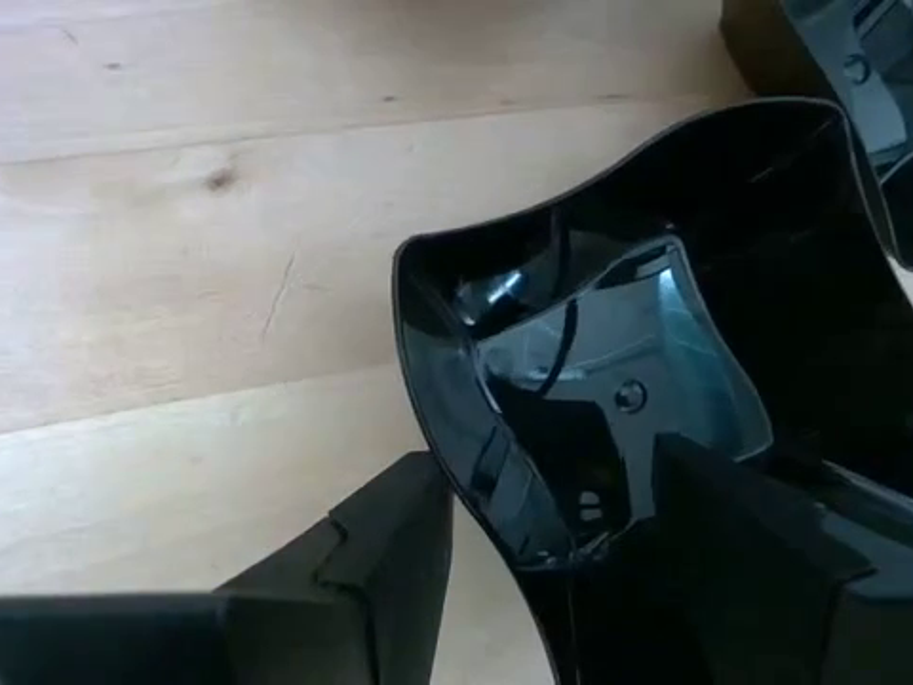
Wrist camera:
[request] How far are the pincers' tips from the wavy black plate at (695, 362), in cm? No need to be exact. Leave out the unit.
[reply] 4
